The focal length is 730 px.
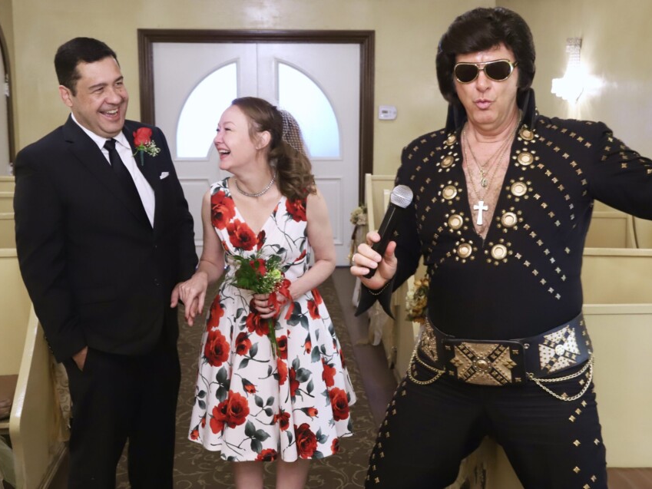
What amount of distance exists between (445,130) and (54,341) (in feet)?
4.15

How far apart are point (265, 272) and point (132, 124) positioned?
72 centimetres

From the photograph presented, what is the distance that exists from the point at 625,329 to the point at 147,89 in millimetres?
6457

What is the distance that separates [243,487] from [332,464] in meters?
1.08

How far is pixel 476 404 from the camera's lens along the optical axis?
164cm

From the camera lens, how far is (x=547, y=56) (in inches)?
265

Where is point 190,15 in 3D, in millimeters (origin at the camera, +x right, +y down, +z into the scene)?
(-1424, -2411, 7643)

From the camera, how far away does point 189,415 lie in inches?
153

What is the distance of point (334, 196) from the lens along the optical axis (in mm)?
8102

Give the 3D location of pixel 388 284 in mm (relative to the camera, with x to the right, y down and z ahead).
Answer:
(152, 98, 1777)

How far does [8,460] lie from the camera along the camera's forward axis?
2.37 m

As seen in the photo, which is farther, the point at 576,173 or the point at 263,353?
the point at 263,353

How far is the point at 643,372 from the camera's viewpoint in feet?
7.09

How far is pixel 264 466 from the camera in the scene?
3370 mm

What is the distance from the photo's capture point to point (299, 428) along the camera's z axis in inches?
88.3

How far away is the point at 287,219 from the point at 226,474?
4.81 feet

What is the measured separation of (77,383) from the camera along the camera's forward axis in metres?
2.20

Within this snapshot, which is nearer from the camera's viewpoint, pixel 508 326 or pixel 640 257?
pixel 508 326

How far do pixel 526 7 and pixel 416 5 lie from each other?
119cm

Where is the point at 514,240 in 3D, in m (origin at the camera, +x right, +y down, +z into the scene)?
(0.42, -0.01, 1.60)

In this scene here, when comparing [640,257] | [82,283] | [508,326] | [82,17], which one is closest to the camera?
[508,326]

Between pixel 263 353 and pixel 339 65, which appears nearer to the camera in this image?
pixel 263 353

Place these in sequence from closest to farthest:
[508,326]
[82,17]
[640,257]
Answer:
[508,326] → [640,257] → [82,17]
